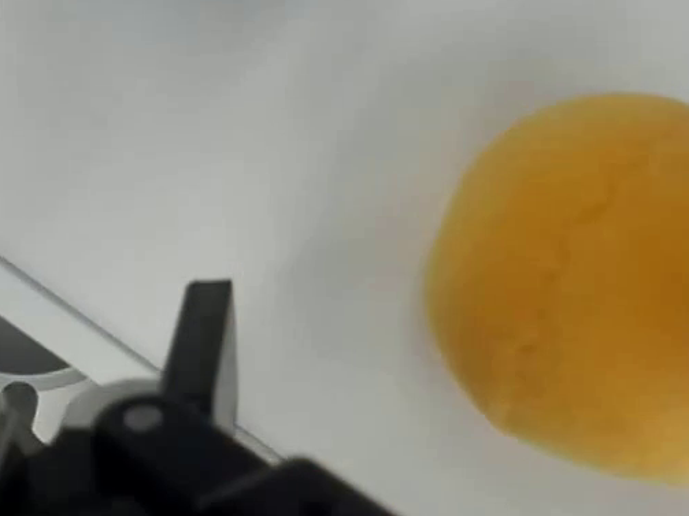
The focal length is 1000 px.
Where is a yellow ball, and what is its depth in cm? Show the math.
Pixel: (619, 290)
Endpoints: (576, 463), (676, 100)
Apparent span = sqrt((676 - 576)**2 + (463 - 100)**2) = 377 px
True span ~ 6.1 cm
Depth = focal length * true span / apparent span = 1000 * 6.1 / 377 = 16.2 cm
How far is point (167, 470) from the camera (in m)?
0.104
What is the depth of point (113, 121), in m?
0.196
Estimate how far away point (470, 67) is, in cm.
20.1
